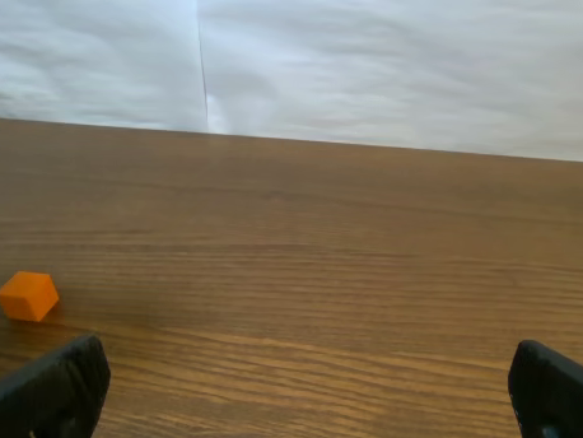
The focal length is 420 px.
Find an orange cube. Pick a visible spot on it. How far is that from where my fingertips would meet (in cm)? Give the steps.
Where the fingertips would meet: at (308, 361), depth ≈ 9.9 cm
Orange cube: at (27, 296), depth ≈ 31.1 cm
Ahead = object depth - fingertip depth = 31.1 - 9.9 = 21.2 cm
Right of the fingertips ≈ -21.1 cm
Down from the fingertips ≈ 1.6 cm
Straight-line distance = √(ahead² + right² + down²) = √(21.2² + (-21.1)² + 1.6²) = 30.0 cm
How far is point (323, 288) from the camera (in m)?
0.362
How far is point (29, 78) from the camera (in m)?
0.631
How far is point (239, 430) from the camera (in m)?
0.253
